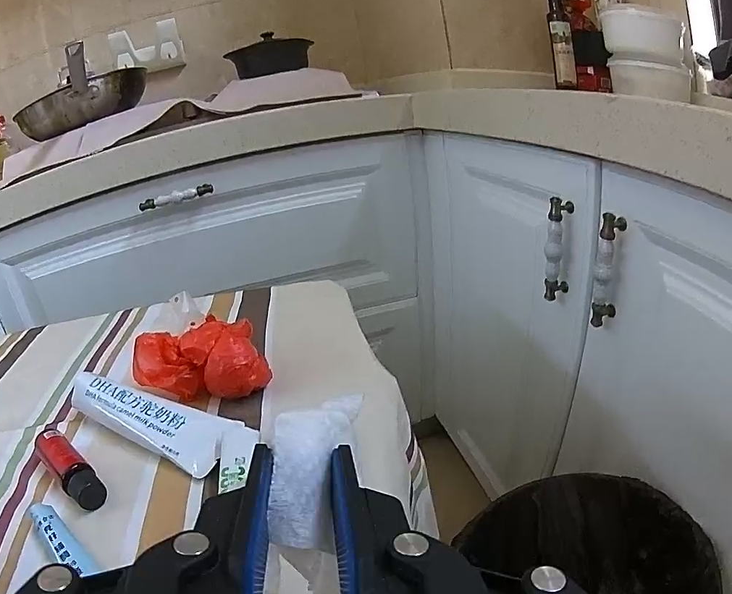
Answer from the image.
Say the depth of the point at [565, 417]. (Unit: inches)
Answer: It's 20.6in away.
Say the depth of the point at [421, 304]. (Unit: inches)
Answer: It's 34.3in away.
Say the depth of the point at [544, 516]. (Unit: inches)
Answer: It's 15.2in away.
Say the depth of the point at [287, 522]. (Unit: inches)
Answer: It's 4.2in away.
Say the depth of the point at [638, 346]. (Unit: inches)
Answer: It's 15.2in away.
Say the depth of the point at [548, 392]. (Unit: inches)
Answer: It's 21.8in away.
